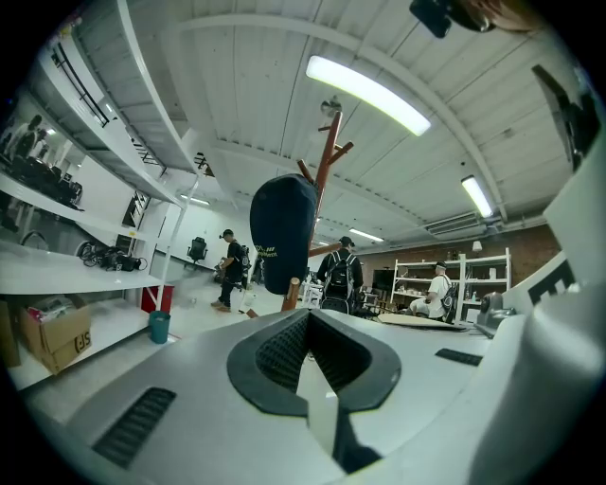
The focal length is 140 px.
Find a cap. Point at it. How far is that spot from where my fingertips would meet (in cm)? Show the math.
Where the fingertips would meet: pixel (314, 307), depth ≈ 11.0 cm
Cap: pixel (282, 209), depth ≈ 26.7 cm
Ahead = object depth - fingertip depth = 26.7 - 11.0 = 15.7 cm
Right of the fingertips ≈ -4.9 cm
Down from the fingertips ≈ -11.4 cm
Straight-line distance = sqrt(ahead^2 + right^2 + down^2) = sqrt(15.7^2 + (-4.9)^2 + (-11.4)^2) = 20.0 cm
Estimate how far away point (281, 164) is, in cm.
221.0
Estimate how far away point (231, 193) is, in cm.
370.0
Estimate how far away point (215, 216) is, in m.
4.264
